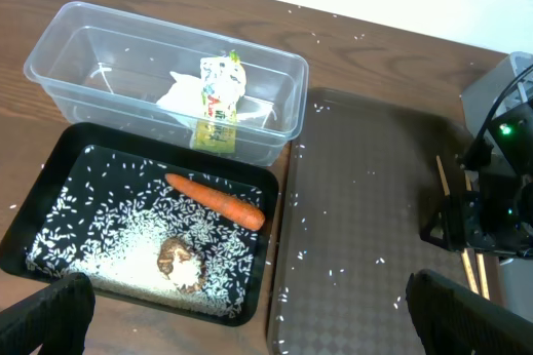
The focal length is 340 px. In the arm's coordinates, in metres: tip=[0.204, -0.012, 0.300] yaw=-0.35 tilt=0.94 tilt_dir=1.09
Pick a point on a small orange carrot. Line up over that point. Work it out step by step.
Small orange carrot: at (236, 210)
Where the gripper would land: (200, 325)
Error right in the image ≈ 0.032 m
Error up in the image ≈ 0.126 m
Image right, in the arm's axes = (cos(yaw), sin(yaw)) = (cos(-0.35), sin(-0.35)) = (0.939, -0.343)
Image up, in the arm's axes = (-sin(yaw), cos(yaw)) = (0.343, 0.939)
Move = error right × image right + error up × image up = 0.032 × (0.939, -0.343) + 0.126 × (0.343, 0.939) = (0.073, 0.107) m
New position = tip + move = (0.204, -0.012) + (0.073, 0.107) = (0.277, 0.095) m
Distance to move = √(0.073² + 0.107²) = 0.130 m
Already lined up (within 0.02 m)? 0.130 ≥ 0.02, so no
